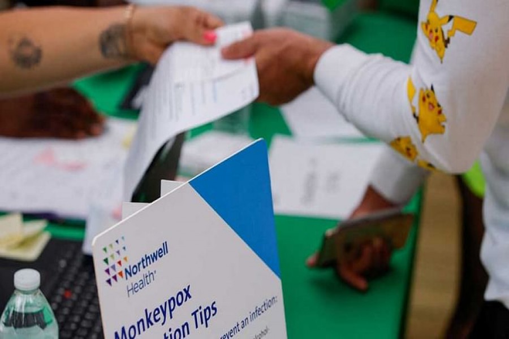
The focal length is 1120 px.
Measured along its longest side, the gold bracelet at [129, 28] is about 0.2 ft.
